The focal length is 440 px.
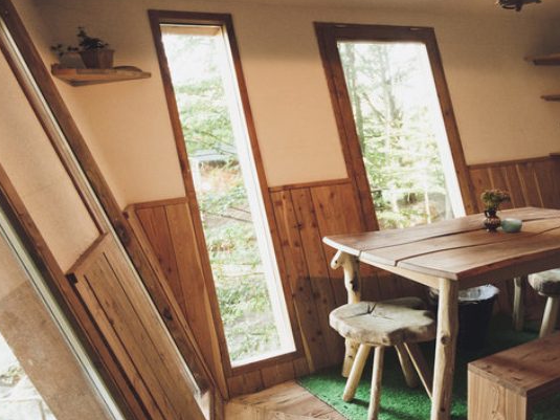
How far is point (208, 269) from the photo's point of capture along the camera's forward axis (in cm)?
264

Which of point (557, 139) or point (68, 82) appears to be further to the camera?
point (557, 139)

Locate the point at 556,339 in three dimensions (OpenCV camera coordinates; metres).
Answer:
(1.26, 0.59, 1.90)

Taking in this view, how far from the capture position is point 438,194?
3368 mm

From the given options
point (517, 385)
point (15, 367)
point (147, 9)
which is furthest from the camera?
point (147, 9)

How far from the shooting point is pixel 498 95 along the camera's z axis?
3553mm

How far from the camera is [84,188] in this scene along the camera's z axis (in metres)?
2.02

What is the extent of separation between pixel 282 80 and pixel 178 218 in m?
1.10

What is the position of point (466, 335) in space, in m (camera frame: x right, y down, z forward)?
(1.21, 0.81, 2.74)

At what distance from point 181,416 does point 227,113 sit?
71.8 inches

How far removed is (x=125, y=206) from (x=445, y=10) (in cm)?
270

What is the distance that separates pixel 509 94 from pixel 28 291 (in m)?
3.72

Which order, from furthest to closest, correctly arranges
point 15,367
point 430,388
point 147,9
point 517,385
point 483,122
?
point 483,122 → point 147,9 → point 430,388 → point 517,385 → point 15,367

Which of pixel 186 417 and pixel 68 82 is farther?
pixel 68 82

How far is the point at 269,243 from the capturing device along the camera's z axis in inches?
110

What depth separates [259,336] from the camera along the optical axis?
9.10 feet

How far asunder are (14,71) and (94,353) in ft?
3.74

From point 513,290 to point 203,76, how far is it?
2.78 meters

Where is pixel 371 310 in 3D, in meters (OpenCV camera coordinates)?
(0.48, 0.53, 2.29)

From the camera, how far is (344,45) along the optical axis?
3123 millimetres

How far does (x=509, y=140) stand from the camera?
11.7 feet

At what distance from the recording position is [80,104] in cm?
247

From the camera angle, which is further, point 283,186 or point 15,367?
point 283,186
